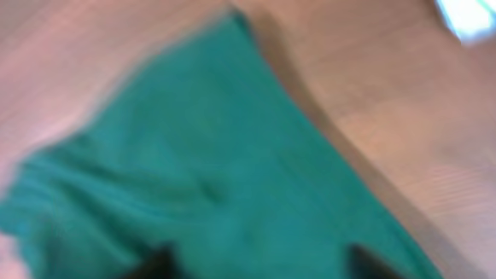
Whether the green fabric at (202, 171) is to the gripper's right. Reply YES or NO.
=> NO
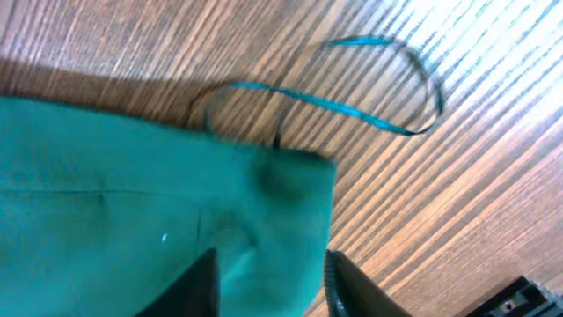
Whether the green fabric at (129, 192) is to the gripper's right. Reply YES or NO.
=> NO
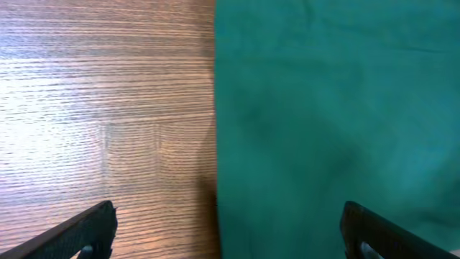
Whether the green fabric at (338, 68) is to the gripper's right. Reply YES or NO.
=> YES
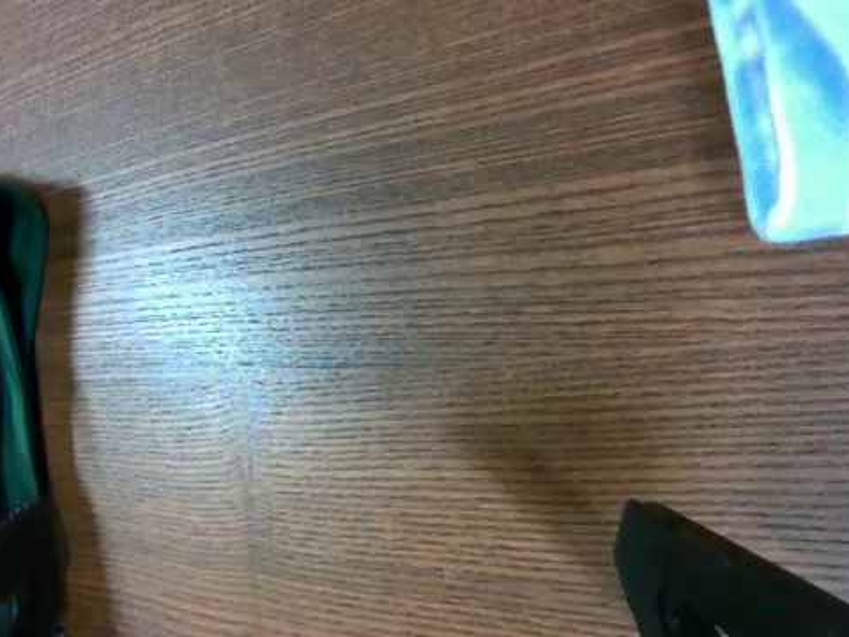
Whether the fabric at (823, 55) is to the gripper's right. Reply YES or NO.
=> YES
